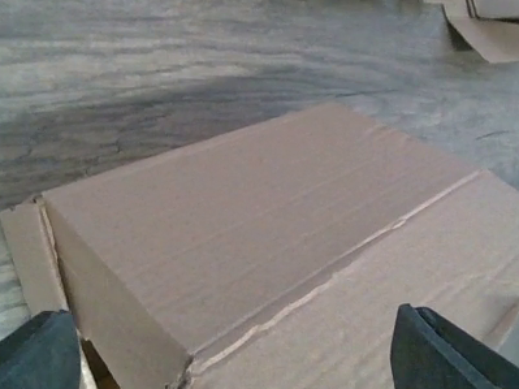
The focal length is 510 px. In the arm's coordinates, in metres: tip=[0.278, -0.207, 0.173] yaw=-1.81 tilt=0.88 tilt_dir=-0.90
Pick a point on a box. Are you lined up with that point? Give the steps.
Box: at (306, 253)
Going straight down, the gripper lands at: (17, 298)
Gap right in the image ≈ 0.065 m
Gap up in the image ≈ 0.018 m
Image right, in the arm's axes = (cos(yaw), sin(yaw)) = (cos(-1.81), sin(-1.81)) = (-0.237, -0.972)
Image up, in the arm's axes = (-sin(yaw), cos(yaw)) = (0.972, -0.237)
Move = gap right × image right + gap up × image up = 0.065 × (-0.237, -0.972) + 0.018 × (0.972, -0.237) = (0.002, -0.067) m
New position = tip + move = (0.278, -0.207) + (0.002, -0.067) = (0.280, -0.274) m
Length of the move = √(0.002² + (-0.067)²) = 0.067 m
Lined up (within 0.02 m)? 0.067 ≥ 0.02, so no
